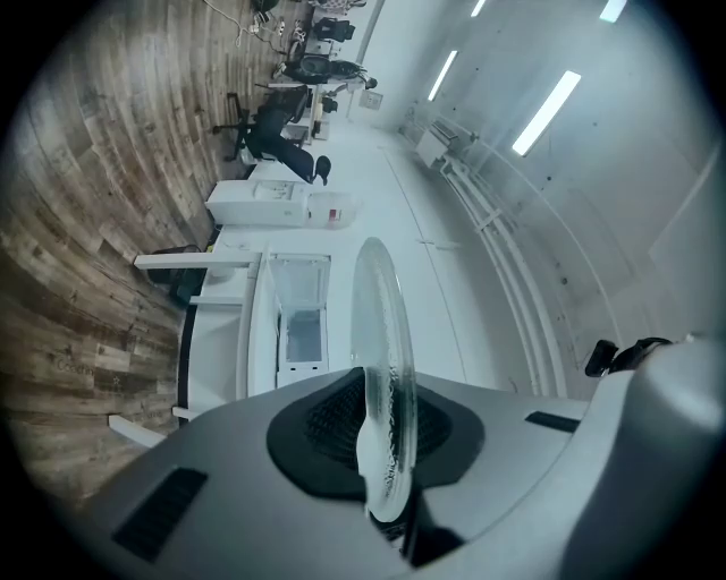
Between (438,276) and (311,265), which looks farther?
(438,276)

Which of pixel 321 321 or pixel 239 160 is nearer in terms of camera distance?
pixel 321 321

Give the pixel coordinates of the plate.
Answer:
[383,339]

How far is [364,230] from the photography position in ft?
5.69

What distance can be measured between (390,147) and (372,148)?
616mm

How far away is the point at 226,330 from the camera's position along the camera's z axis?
927 millimetres

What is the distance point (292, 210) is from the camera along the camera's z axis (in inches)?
51.94

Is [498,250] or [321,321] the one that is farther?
[498,250]

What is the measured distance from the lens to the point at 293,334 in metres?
0.85

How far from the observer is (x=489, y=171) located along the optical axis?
2.29 m

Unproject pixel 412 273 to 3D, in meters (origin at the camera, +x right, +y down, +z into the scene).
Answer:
(0.468, -0.134, 1.643)

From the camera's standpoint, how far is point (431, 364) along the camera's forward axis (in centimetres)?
127.8

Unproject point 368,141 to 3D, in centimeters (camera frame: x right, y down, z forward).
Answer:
(7.4, -321.9, 308.6)

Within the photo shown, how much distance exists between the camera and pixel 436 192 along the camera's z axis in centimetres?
266.6

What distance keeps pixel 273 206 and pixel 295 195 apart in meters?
0.20

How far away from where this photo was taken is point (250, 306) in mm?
551

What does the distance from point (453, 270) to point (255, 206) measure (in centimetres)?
208.4

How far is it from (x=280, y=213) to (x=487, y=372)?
2.43 m
